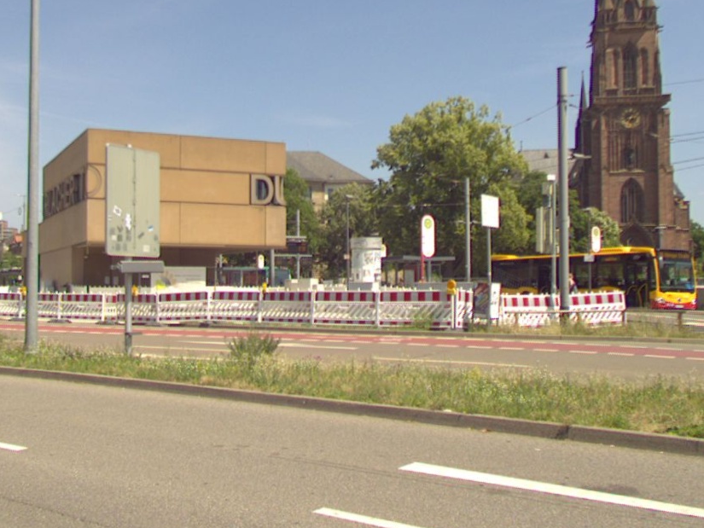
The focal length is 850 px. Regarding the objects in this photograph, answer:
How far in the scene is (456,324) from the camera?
21751mm

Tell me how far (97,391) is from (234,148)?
28088mm

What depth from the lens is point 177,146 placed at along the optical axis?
119 feet

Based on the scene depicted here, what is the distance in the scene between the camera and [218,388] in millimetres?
9961

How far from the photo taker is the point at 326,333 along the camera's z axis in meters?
23.4

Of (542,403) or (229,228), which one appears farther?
(229,228)

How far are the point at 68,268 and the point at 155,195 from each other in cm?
2675

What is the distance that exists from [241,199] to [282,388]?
93.7 ft

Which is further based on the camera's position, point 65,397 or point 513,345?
point 513,345

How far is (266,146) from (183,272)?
673 centimetres

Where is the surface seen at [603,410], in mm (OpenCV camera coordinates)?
(2444, 1406, 8754)

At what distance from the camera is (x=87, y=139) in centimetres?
3441

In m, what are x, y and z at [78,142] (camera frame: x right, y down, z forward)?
(-12.00, -5.20, 36.09)

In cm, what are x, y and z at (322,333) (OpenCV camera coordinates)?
(-89, 187, 2356)

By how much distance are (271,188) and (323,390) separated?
1152 inches

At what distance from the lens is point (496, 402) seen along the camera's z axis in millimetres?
8796

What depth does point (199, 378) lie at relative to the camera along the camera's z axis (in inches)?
418

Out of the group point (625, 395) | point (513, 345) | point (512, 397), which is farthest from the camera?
point (513, 345)

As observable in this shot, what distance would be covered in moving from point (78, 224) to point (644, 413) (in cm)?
3120

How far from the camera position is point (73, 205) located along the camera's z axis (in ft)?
122

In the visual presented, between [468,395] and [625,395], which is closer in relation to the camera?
[468,395]

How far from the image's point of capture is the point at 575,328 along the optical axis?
24548mm

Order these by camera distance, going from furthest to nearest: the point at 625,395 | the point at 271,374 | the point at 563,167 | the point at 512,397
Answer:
the point at 563,167 → the point at 271,374 → the point at 625,395 → the point at 512,397
